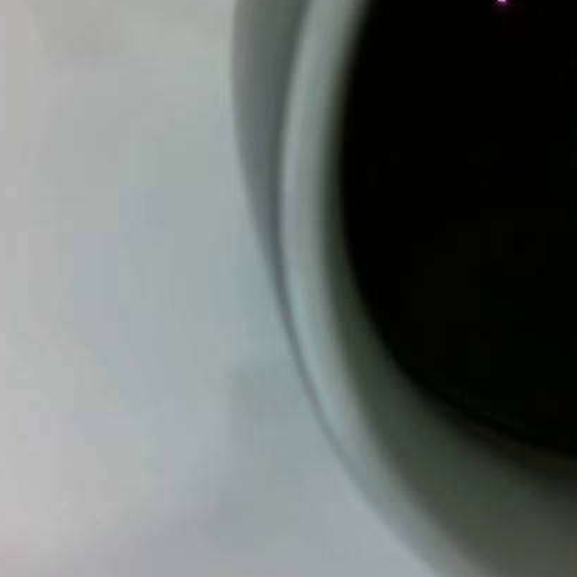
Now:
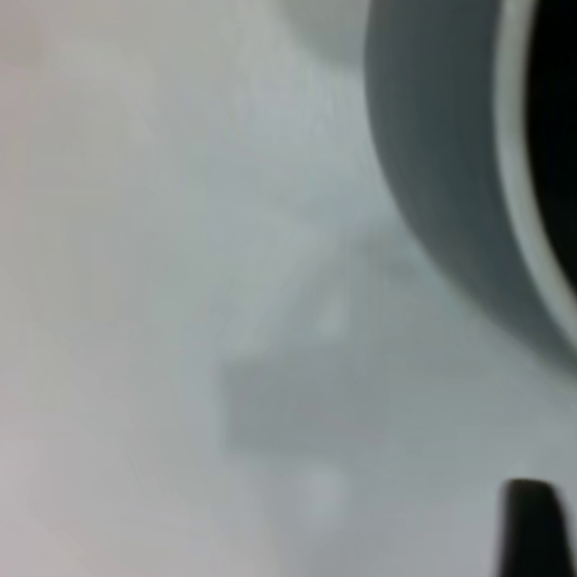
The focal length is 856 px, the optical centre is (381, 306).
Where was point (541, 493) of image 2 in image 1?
on the gripper
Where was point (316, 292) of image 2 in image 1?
out of view
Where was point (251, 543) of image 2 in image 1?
out of view
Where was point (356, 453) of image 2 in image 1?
out of view
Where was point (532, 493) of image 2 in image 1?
on the gripper
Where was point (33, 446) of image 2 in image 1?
out of view
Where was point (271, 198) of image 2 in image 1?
out of view
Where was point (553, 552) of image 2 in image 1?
on the gripper
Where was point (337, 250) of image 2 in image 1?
out of view
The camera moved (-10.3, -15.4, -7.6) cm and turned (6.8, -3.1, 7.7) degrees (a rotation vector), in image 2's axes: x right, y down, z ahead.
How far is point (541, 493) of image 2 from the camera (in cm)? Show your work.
In image 1: it moves with the camera, so can't triangulate
Depth by eye ≈ 11.9 cm
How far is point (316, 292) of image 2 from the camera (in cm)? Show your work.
In image 1: out of view, so can't triangulate
Depth by eye ≈ 18.4 cm
